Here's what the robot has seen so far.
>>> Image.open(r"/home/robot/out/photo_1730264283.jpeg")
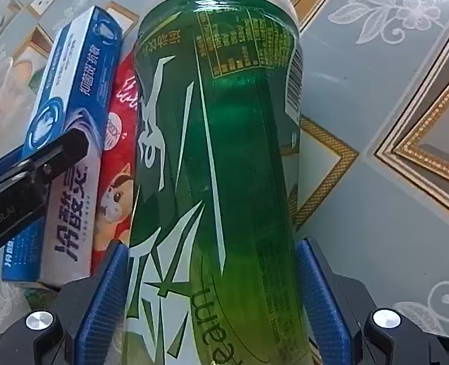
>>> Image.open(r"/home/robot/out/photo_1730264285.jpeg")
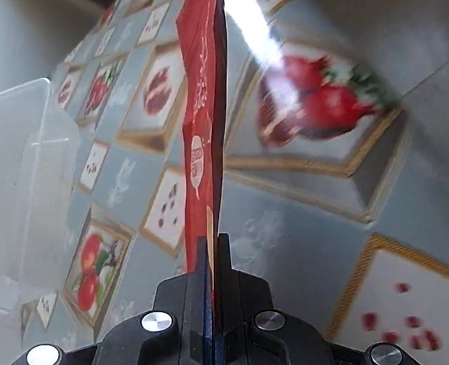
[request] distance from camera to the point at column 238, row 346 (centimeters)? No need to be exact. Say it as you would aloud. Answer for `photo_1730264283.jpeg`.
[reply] nine centimetres
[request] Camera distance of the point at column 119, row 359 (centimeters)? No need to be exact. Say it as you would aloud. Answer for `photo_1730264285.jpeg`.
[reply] seven centimetres
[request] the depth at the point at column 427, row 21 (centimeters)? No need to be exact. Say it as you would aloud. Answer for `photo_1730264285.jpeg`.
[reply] sixty-eight centimetres
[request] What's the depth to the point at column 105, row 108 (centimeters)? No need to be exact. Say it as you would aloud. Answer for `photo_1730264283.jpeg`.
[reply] twenty-three centimetres
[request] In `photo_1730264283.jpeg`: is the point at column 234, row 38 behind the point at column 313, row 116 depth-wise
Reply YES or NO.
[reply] NO
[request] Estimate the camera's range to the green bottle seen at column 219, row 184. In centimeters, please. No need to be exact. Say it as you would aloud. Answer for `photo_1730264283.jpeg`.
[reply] ten centimetres
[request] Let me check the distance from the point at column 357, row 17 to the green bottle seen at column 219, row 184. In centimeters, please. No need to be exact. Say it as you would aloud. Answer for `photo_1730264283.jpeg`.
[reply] twelve centimetres
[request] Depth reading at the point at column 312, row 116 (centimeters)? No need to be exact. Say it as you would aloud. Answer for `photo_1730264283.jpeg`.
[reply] seventeen centimetres
